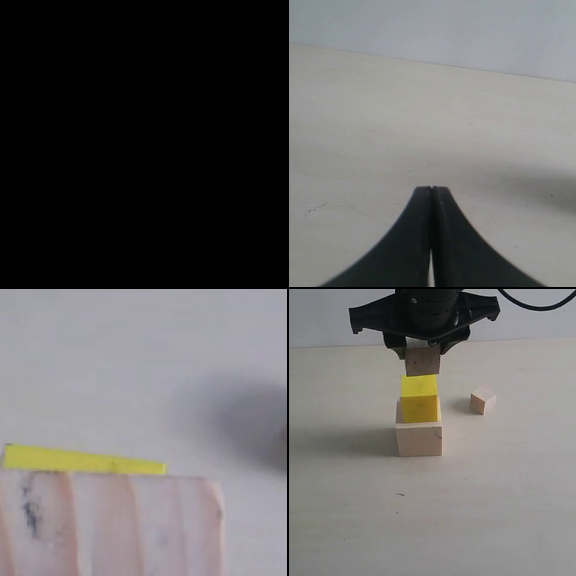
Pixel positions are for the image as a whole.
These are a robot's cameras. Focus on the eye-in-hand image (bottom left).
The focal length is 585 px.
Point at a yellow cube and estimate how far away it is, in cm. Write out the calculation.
Position in the image: (81, 462)
Edge pixels: (3, 455), (166, 469)
Size in pixels = sqrt((166 - 3)**2 + (469 - 455)**2) = 164 px
Actual size ~ 5.9 cm
Distance from the camera = focal length * actual size / size in pixels = 585 * 5.9 / 164 = 21.0 cm
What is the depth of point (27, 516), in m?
0.104
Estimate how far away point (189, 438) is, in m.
0.357
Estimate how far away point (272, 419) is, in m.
0.357
